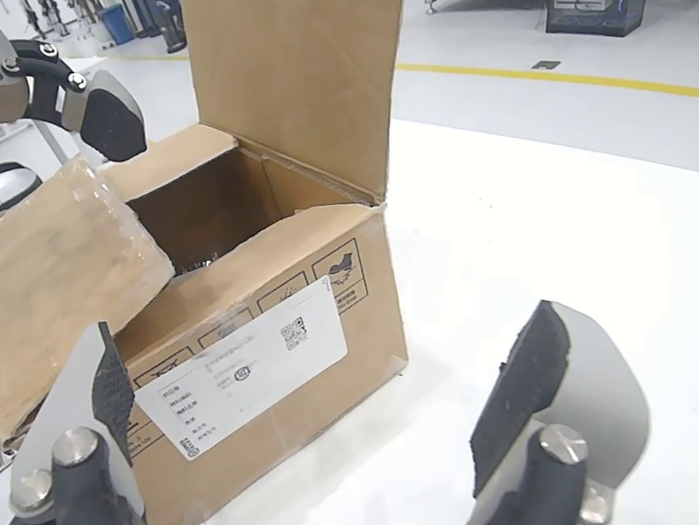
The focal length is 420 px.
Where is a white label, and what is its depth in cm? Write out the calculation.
Location: (199, 402)
Opposite edges: (160, 428), (337, 313)
Size in the image = sqrt((337 - 160)^2 + (428 - 313)^2) = 211 px
True size ≈ 12.9 cm
Depth = focal length * true size / size in the image = 420 * 12.9 / 211 = 25.7 cm
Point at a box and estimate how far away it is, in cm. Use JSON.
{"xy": [265, 155], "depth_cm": 34.6}
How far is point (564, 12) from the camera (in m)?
2.445
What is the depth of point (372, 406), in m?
0.350
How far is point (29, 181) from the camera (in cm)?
206.0
